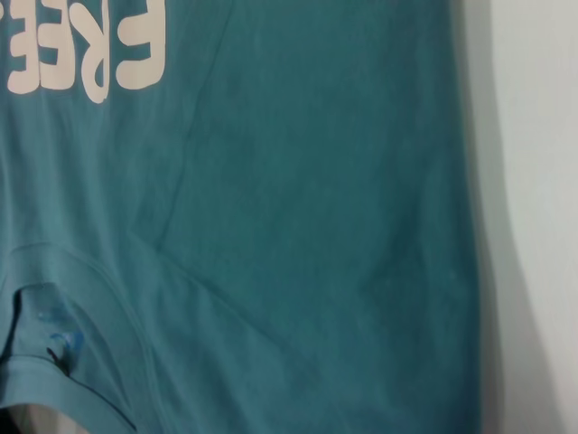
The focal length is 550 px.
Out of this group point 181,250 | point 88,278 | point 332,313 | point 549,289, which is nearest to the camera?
point 549,289

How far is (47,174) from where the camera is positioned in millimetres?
307

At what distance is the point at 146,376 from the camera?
0.270 metres

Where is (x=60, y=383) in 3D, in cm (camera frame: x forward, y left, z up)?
(32.0, 13.6, -9.5)

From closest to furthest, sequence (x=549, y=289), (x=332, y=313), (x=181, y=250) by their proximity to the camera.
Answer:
1. (x=549, y=289)
2. (x=332, y=313)
3. (x=181, y=250)

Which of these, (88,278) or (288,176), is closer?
(288,176)

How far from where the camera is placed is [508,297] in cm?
17.1

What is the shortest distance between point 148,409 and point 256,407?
0.071 meters

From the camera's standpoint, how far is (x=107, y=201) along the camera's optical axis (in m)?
0.276

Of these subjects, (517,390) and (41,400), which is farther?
(41,400)

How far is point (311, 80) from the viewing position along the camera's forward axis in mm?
201

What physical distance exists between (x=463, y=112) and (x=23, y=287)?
280 mm

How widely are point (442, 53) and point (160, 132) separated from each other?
0.132 meters

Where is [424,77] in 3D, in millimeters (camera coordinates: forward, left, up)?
(178, -42, 46)

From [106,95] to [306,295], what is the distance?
0.480 ft

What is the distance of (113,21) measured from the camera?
10.40 inches

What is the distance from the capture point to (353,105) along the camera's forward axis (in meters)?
0.192

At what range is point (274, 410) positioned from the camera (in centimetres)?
22.5

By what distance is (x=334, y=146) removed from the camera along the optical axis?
198mm

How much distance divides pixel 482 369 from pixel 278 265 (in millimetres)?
83

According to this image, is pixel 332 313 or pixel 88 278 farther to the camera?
pixel 88 278

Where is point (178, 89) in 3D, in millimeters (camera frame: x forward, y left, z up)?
(240, 51, 56)

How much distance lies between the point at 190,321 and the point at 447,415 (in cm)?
12.2
